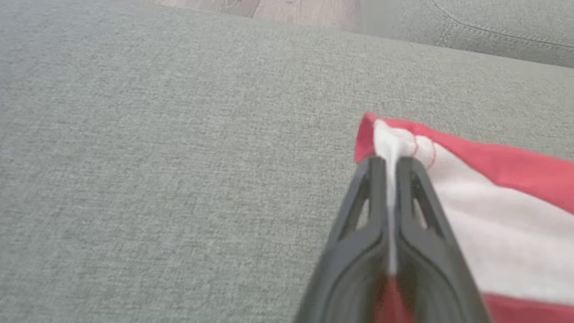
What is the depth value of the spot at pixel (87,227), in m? It's about 0.18 metres away.
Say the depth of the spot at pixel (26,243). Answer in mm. 176 millimetres, roughly.
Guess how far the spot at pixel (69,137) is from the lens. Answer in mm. Around 218 millimetres.
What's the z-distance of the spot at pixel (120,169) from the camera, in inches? The camera is 8 inches from the spot at pixel (120,169).
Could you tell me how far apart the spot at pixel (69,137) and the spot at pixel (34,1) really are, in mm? Straight line: 168 millimetres.
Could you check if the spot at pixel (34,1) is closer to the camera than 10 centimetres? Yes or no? No.
